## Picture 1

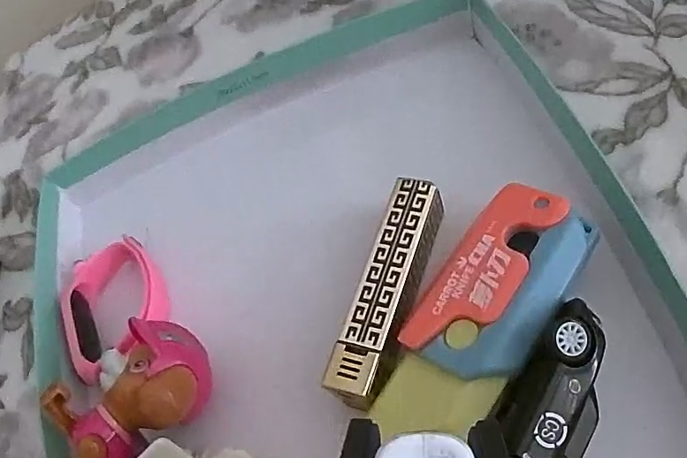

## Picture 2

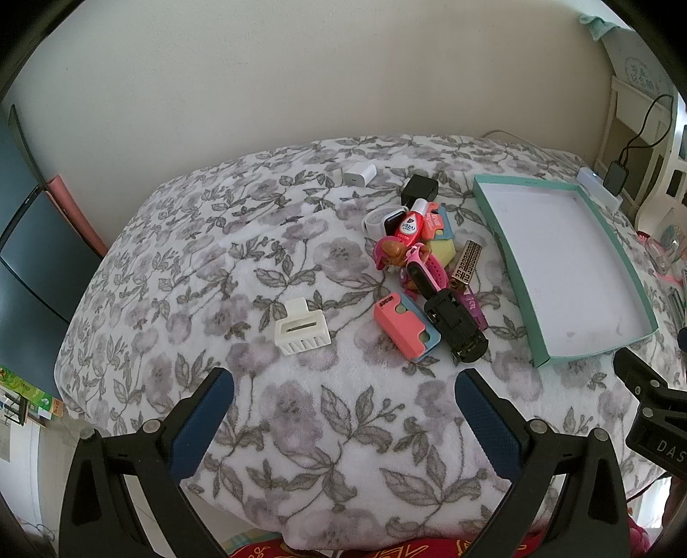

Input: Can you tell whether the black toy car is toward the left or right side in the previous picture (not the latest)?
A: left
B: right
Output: B: right
